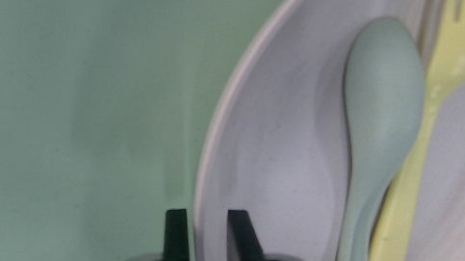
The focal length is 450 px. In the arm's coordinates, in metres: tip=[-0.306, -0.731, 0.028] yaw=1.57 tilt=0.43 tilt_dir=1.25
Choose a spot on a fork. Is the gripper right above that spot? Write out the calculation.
Fork: at (452, 64)
Going straight down, the gripper lands at: (209, 239)
Offset right in the image ≈ 0.107 m
Offset up in the image ≈ 0.052 m
Image right, in the arm's axes = (cos(yaw), sin(yaw)) = (cos(1.57), sin(1.57)) = (0.001, 1.000)
Image up, in the arm's axes = (-sin(yaw), cos(yaw)) = (-1.000, 0.001)
Move = offset right · image right + offset up · image up = 0.107 · (0.001, 1.000) + 0.052 · (-1.000, 0.001) = (-0.052, 0.107) m
Target = tip + move = (-0.306, -0.731) + (-0.052, 0.107) = (-0.358, -0.624) m
Length of the move = √((-0.052)² + 0.107²) = 0.119 m
Lined up (within 0.02 m)? 0.119 ≥ 0.02, so no
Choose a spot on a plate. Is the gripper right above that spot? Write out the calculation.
Plate: at (275, 161)
Going straight down, the gripper lands at: (209, 239)
Offset right in the image ≈ 0.037 m
Offset up in the image ≈ 0.017 m
Image right, in the arm's axes = (cos(yaw), sin(yaw)) = (cos(1.57), sin(1.57)) = (0.001, 1.000)
Image up, in the arm's axes = (-sin(yaw), cos(yaw)) = (-1.000, 0.001)
Move = offset right · image right + offset up · image up = 0.037 · (0.001, 1.000) + 0.017 · (-1.000, 0.001) = (-0.017, 0.037) m
Target = tip + move = (-0.306, -0.731) + (-0.017, 0.037) = (-0.323, -0.694) m
Length of the move = √((-0.017)² + 0.037²) = 0.041 m
Lined up (within 0.02 m)? 0.041 ≥ 0.02, so no
